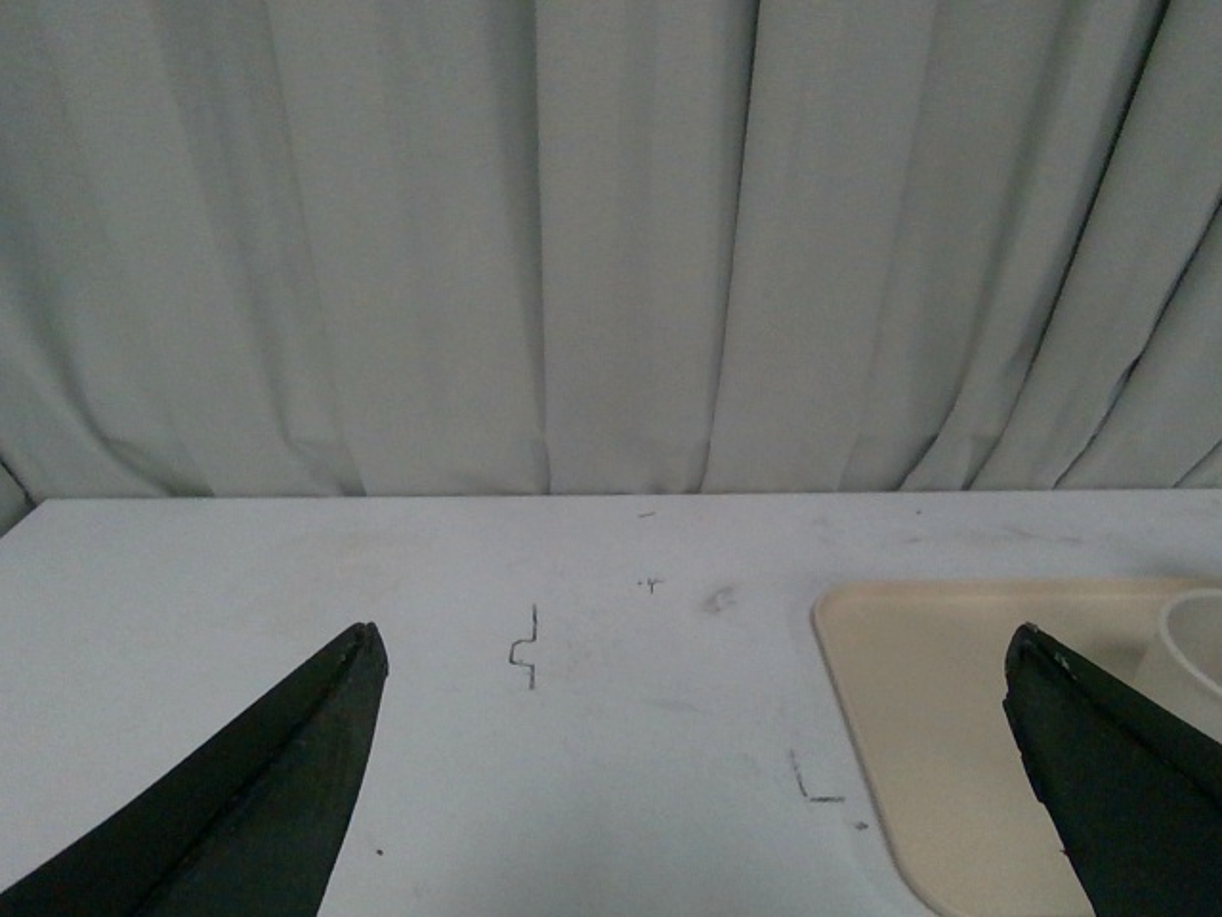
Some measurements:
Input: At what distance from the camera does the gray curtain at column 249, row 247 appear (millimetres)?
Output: Depth: 471 millimeters.
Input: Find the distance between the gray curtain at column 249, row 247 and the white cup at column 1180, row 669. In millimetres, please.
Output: Roughly 546 millimeters in a straight line.
